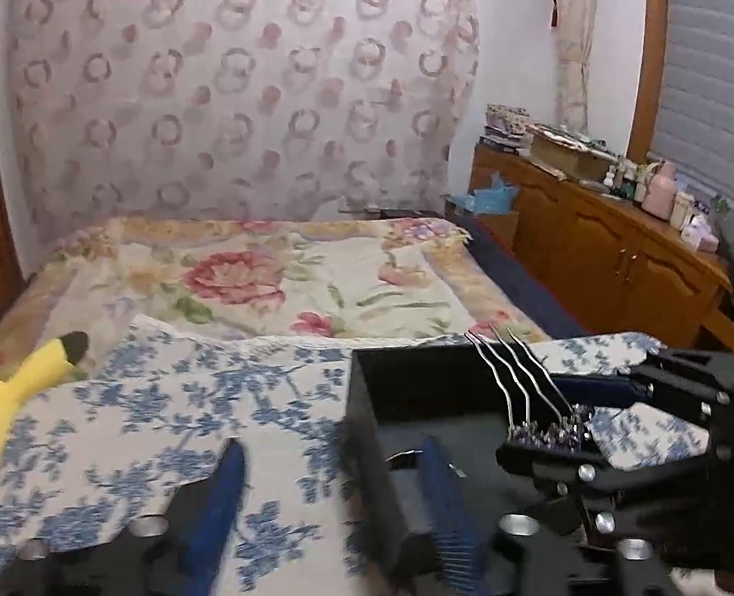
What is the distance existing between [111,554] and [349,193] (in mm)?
2121

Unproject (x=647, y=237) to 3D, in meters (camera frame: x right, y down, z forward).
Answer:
(1.019, -0.247, 1.232)

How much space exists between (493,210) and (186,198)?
1.460 meters

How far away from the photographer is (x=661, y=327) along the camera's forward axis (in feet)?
3.872

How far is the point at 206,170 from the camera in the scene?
1783mm

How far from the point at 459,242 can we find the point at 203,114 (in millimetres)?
1278

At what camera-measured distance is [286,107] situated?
1.774 metres

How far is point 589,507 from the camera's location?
0.122 m

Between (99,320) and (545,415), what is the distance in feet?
2.731

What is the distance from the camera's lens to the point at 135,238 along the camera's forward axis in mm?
1072

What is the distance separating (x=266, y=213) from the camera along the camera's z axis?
2.009 meters

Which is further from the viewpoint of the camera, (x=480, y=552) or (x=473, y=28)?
(x=473, y=28)

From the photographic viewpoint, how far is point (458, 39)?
180.3 cm

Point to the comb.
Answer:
(519, 387)

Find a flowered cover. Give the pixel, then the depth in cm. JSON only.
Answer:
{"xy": [269, 284], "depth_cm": 99.3}

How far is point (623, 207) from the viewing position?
1.408 m

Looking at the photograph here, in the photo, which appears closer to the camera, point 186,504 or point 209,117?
point 186,504

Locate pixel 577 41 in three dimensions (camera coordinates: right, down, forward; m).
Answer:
(1.111, -1.367, 1.632)

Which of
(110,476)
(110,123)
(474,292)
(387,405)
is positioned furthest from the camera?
(110,123)
